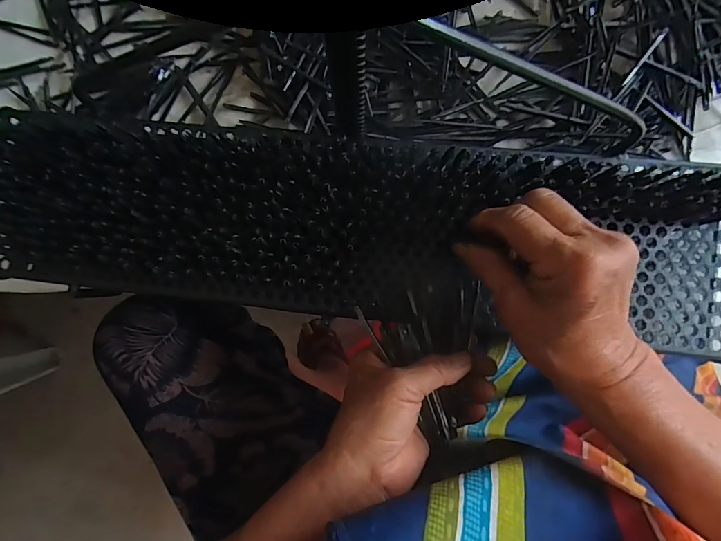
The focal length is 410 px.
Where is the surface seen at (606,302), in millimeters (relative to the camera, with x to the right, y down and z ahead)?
(124, 16, 219)

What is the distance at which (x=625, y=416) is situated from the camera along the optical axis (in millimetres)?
237

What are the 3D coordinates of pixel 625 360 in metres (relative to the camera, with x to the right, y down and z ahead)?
(0.145, 0.049, 0.239)

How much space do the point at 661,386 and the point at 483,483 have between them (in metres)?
0.11

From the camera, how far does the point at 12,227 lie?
0.32 m

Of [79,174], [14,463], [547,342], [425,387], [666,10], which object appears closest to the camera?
[547,342]

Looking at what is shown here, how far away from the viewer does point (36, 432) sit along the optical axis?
0.99 meters

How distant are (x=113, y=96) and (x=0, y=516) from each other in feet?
4.10

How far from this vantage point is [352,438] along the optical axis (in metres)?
0.25

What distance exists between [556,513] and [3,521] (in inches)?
55.63

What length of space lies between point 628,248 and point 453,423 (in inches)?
6.12

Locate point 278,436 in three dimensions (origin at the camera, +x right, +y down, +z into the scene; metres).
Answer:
(-0.079, 0.158, 0.387)

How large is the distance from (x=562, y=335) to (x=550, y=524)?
0.10 m

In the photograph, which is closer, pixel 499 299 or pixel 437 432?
pixel 499 299

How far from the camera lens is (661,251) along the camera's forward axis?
12.78 inches

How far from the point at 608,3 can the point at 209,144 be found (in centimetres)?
39.1

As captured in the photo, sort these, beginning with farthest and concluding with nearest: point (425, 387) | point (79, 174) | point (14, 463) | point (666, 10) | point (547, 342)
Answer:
1. point (14, 463)
2. point (666, 10)
3. point (79, 174)
4. point (425, 387)
5. point (547, 342)

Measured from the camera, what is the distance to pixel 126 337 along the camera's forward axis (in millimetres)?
377

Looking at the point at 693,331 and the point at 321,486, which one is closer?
the point at 321,486

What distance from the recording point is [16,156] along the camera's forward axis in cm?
30.0

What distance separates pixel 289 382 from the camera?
42.3 centimetres

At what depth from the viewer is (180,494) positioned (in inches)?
14.45
